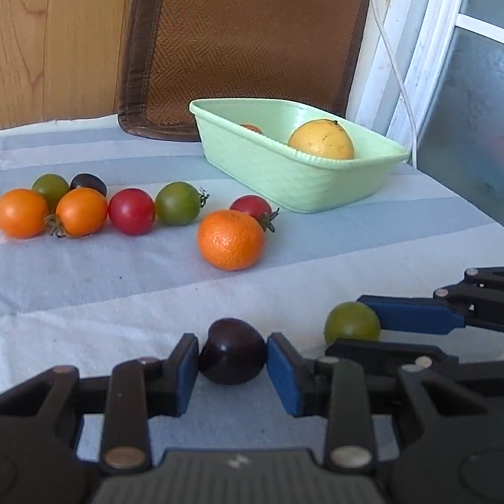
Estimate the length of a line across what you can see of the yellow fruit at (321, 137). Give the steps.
Physical size ~ 5.6 cm
Endpoints: (293, 132), (353, 143)
Size in pixels = sqrt((353 - 293)**2 + (143 - 132)**2) = 61 px
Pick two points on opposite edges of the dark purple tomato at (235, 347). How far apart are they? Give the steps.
Physical size ~ 2.7 cm
Endpoints: (223, 384), (245, 322)
Size in pixels = sqrt((245 - 223)**2 + (384 - 322)**2) = 66 px
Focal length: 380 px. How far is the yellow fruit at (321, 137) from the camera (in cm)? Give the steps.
Depth = focal length * physical size / size in pixels = 380 * 5.6 / 61 = 34.9 cm
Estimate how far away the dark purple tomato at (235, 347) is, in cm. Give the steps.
Depth = focal length * physical size / size in pixels = 380 * 2.7 / 66 = 15.5 cm
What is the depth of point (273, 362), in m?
0.137
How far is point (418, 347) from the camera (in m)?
0.145
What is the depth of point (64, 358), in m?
0.153
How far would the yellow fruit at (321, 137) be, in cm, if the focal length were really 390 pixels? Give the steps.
Depth = focal length * physical size / size in pixels = 390 * 5.6 / 61 = 35.8 cm
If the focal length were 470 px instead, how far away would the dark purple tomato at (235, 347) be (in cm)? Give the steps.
Depth = focal length * physical size / size in pixels = 470 * 2.7 / 66 = 19.2 cm
